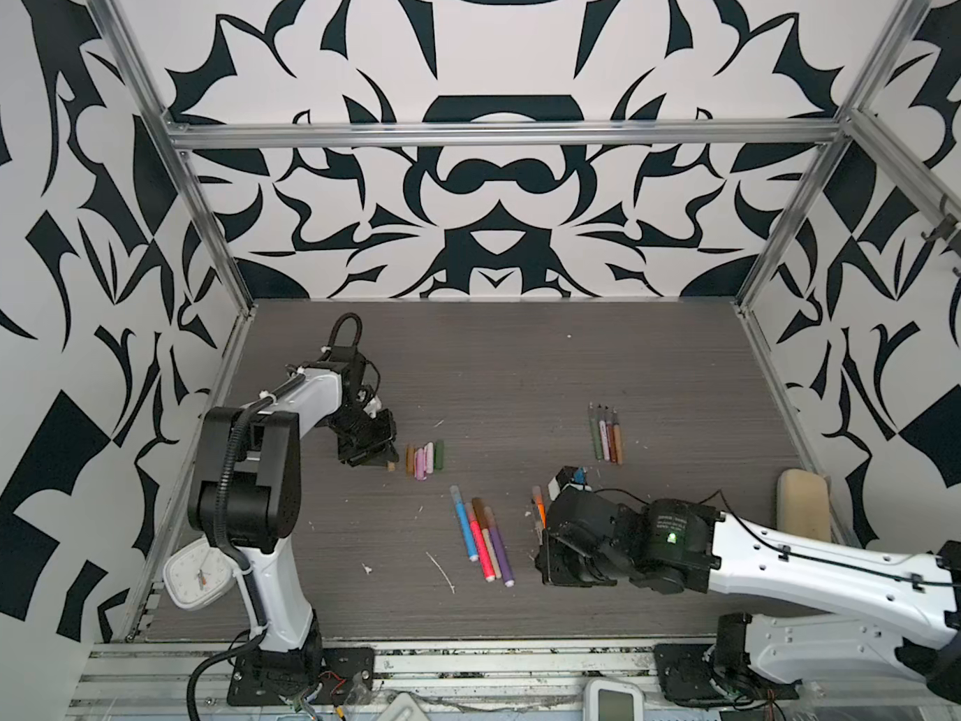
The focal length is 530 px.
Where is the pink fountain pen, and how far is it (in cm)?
(602, 425), 101.0 cm
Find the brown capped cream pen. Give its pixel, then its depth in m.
(478, 506), 0.908 m
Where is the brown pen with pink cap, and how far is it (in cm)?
(611, 425), 101.5 cm
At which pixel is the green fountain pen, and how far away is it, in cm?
(593, 423), 101.8 cm
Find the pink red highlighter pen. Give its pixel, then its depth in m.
(486, 562), 0.847 m
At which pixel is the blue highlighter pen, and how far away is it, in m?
(455, 489), 0.931 m
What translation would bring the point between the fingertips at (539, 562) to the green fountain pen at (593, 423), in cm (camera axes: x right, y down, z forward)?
13.9, -15.7, 27.8
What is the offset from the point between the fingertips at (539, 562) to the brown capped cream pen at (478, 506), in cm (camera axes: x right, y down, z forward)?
-8.3, -2.9, 16.8
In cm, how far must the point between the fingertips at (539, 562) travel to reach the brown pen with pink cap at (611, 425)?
36.0
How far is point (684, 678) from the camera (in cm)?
74.3
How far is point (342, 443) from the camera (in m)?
0.889
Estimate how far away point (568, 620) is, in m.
0.802
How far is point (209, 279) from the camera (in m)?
1.151
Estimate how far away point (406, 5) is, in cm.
80.7
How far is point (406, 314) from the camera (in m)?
1.253
